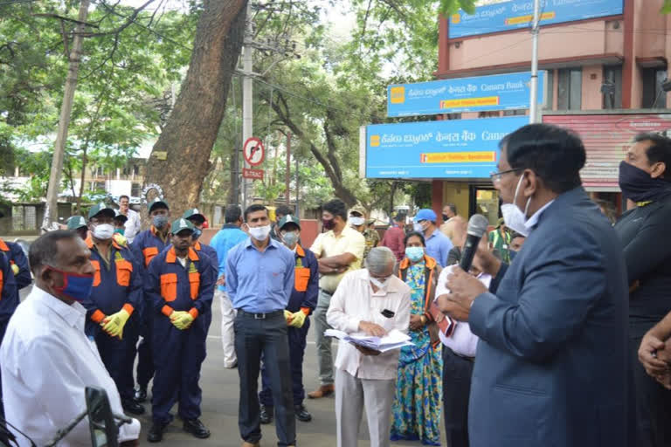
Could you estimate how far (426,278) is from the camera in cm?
633

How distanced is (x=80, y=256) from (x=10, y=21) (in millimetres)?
15091

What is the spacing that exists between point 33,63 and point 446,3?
49.3ft

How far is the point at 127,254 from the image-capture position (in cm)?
684

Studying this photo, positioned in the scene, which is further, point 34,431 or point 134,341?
point 134,341

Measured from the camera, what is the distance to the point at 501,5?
19312 millimetres

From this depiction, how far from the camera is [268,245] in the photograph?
6.22 metres

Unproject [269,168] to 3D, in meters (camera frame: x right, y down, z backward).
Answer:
(-5.33, -4.41, -52.94)

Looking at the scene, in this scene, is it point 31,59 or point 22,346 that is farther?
point 31,59

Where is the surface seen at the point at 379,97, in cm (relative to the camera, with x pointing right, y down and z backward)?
(190, -543, -2819)

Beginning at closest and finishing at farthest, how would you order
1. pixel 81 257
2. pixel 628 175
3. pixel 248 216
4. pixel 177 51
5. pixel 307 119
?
pixel 81 257 → pixel 628 175 → pixel 248 216 → pixel 177 51 → pixel 307 119

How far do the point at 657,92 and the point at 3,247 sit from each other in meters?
16.7

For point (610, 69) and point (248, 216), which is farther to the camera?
point (610, 69)

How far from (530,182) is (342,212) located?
5.60 m

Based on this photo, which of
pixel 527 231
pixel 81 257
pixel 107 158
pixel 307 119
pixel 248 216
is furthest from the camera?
pixel 307 119

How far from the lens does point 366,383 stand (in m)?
5.12

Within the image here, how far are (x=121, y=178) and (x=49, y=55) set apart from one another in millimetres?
53554

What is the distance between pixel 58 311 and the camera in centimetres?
287

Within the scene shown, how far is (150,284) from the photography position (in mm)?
6512

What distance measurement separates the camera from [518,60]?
1902 centimetres

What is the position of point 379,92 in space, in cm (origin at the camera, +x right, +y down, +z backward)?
(177, -525, -2633)

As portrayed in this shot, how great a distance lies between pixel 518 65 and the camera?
62.3ft

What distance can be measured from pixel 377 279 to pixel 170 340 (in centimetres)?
233
